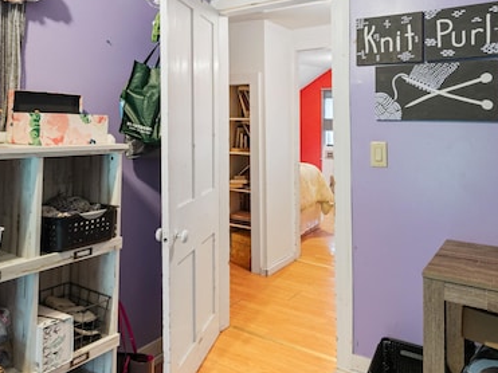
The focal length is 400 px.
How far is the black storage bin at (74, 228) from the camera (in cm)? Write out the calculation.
Opposite edges: (40, 236), (117, 222)
Real span ≈ 26.9 cm
Apparent span = √((117 − 40)² + (236 − 222)²) = 78 px
Distance from the camera = focal length × real span ÷ apparent span = 400 × 26.9 ÷ 78 = 137.9 cm
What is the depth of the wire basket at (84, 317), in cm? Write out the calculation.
Opposite edges: (39, 303), (111, 304)
Real span ≈ 28.4 cm
Apparent span = √((111 − 39)² + (304 − 303)²) = 72 px
Distance from the camera = focal length × real span ÷ apparent span = 400 × 28.4 ÷ 72 = 157.8 cm
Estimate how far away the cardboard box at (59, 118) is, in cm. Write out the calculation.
Opposite edges: (7, 117), (108, 123)
Real span ≈ 35.6 cm
Apparent span = √((108 − 7)² + (123 − 117)²) = 101 px
Distance from the camera = focal length × real span ÷ apparent span = 400 × 35.6 ÷ 101 = 141.0 cm
